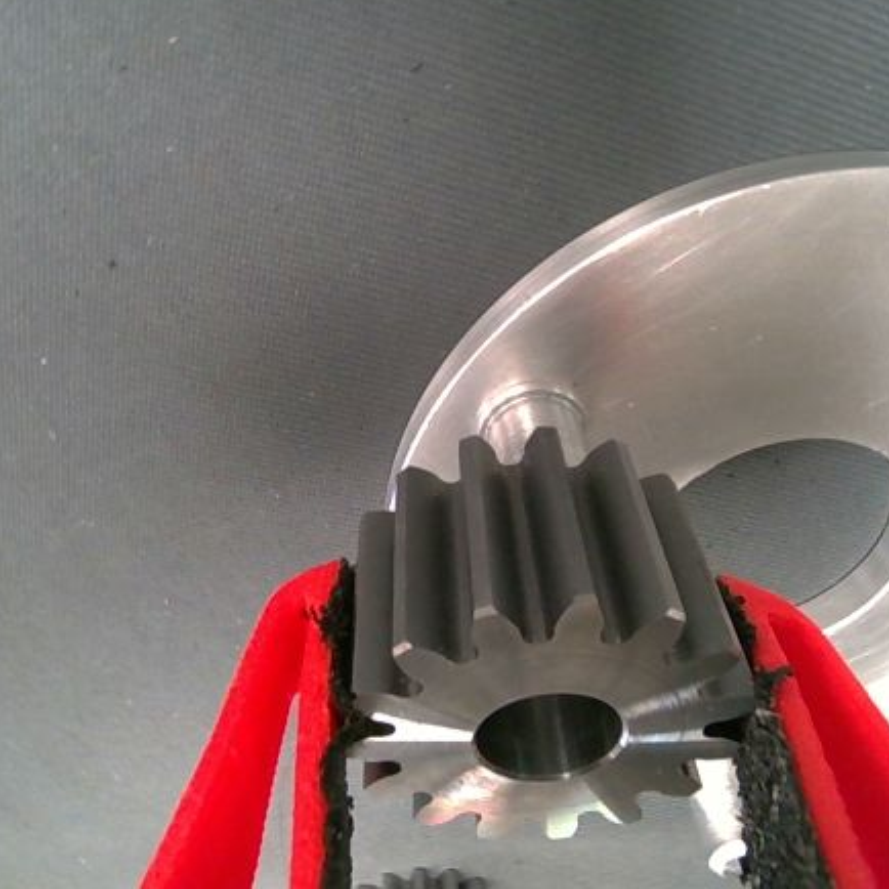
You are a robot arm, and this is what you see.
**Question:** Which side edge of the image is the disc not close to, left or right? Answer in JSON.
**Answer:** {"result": "left"}

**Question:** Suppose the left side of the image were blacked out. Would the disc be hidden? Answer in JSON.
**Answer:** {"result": "no"}

